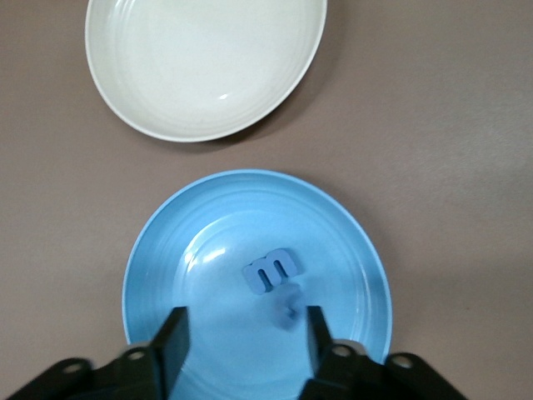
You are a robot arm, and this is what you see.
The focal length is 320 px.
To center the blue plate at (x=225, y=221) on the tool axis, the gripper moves 2.4 cm left and 3.1 cm up.
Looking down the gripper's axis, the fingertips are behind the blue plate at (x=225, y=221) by 10.7 cm.
